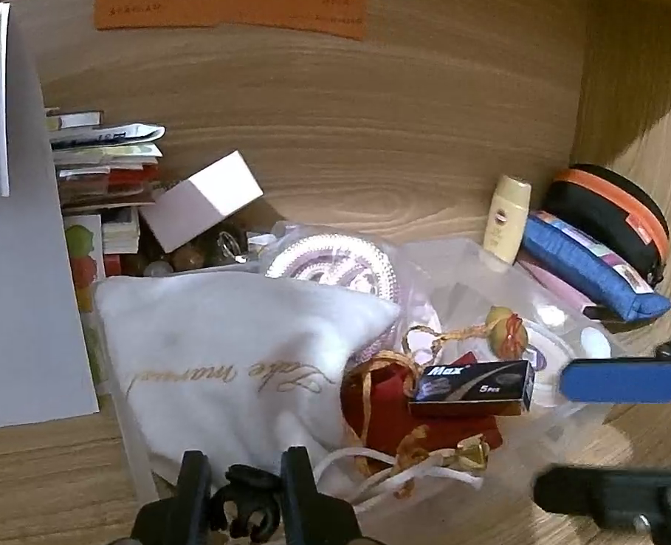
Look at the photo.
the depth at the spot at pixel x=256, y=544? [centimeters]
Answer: ~10.0 cm
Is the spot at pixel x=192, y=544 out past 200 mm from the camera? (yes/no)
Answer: No
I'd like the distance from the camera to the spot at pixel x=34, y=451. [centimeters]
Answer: ~18.6 cm
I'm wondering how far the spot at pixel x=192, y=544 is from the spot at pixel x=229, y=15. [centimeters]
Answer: ~32.8 cm
